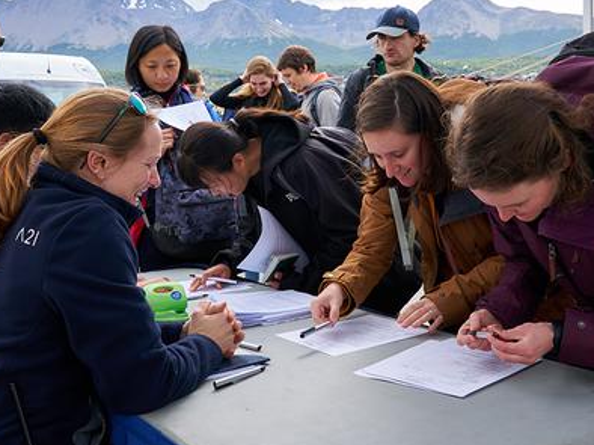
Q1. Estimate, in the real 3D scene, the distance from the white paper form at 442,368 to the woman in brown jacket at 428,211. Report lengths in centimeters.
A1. 51

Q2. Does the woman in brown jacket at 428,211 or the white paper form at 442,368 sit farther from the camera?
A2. woman in brown jacket

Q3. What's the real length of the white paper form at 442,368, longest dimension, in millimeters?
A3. 327

